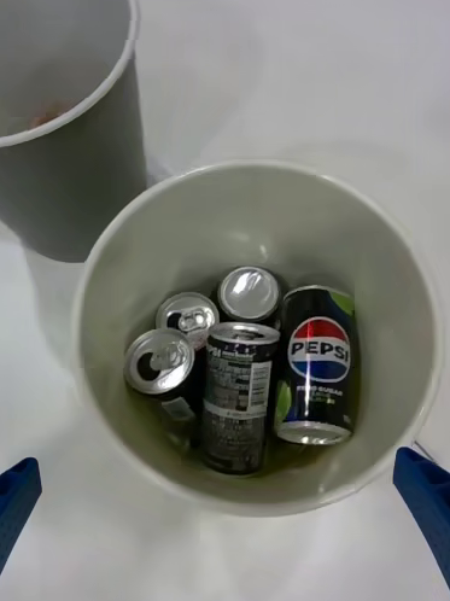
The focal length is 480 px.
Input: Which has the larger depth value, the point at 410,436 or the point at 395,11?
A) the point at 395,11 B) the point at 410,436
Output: A
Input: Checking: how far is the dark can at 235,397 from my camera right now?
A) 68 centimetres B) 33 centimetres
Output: B
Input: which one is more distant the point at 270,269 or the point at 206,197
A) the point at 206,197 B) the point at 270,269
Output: B
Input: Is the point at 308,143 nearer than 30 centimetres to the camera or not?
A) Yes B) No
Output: B
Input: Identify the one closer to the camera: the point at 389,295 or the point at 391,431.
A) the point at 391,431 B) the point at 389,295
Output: A
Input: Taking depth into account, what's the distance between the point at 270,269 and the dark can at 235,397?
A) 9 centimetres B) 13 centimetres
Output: B
